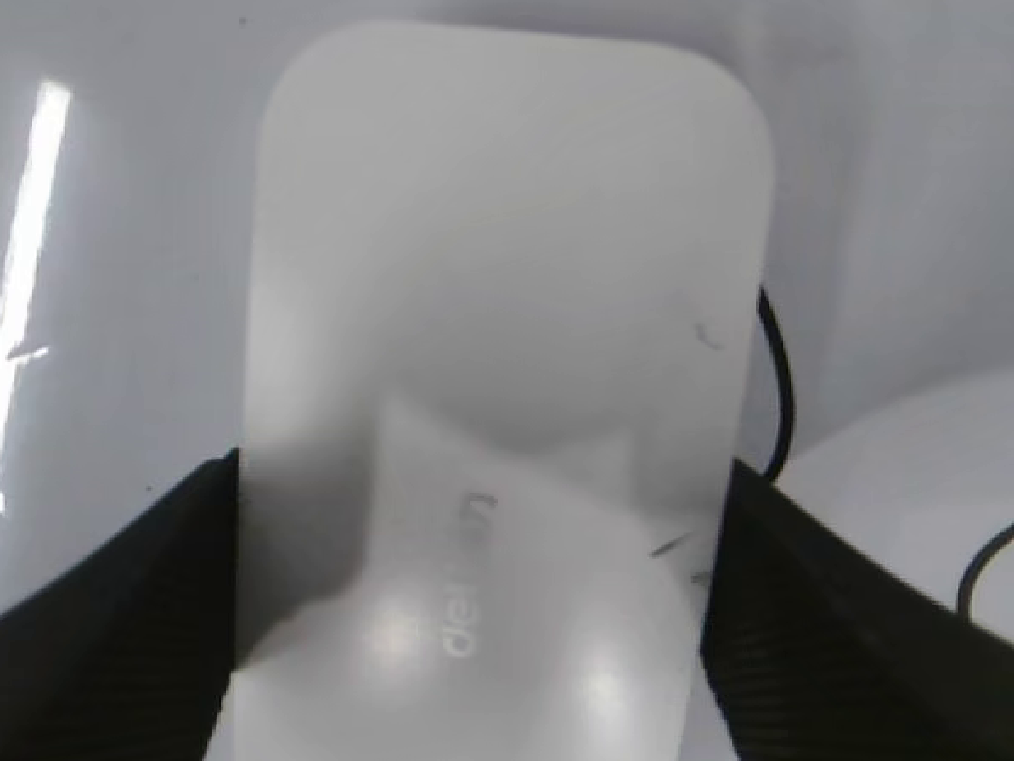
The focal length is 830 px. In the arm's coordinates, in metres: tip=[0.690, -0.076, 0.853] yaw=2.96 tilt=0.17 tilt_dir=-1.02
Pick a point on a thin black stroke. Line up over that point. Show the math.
Thin black stroke: pixel (785, 393)
Spot straight below the gripper: (466, 512)
Error right in the image: about 0.048 m
Error up in the image: about 0.015 m
Image right, in the arm's axes = (cos(yaw), sin(yaw)) = (cos(2.96), sin(2.96)) = (-0.984, 0.181)
Image up, in the arm's axes = (-sin(yaw), cos(yaw)) = (-0.181, -0.984)
Move = error right * image right + error up * image up = 0.048 * (-0.984, 0.181) + 0.015 * (-0.181, -0.984) = (-0.050, -0.006) m
Target = tip + move = (0.690, -0.076) + (-0.050, -0.006) = (0.640, -0.082) m
Distance to move = sqrt((-0.050)^2 + (-0.006)^2) = 0.050 m
Lined up already (within 0.02 m)? 0.050 >= 0.02, so no
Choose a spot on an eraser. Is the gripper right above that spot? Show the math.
Eraser: pixel (498, 386)
Spot straight below the gripper: (466, 512)
Error right in the image: about 0.006 m
Error up in the image: about 0.025 m
Image right, in the arm's axes = (cos(yaw), sin(yaw)) = (cos(2.96), sin(2.96)) = (-0.984, 0.181)
Image up, in the arm's axes = (-sin(yaw), cos(yaw)) = (-0.181, -0.984)
Move = error right * image right + error up * image up = 0.006 * (-0.984, 0.181) + 0.025 * (-0.181, -0.984) = (-0.010, -0.024) m
Target = tip + move = (0.690, -0.076) + (-0.010, -0.024) = (0.680, -0.100) m
Distance to move = sqrt((-0.010)^2 + (-0.024)^2) = 0.026 m
Lined up (within 0.02 m)? 0.026 >= 0.02, so no
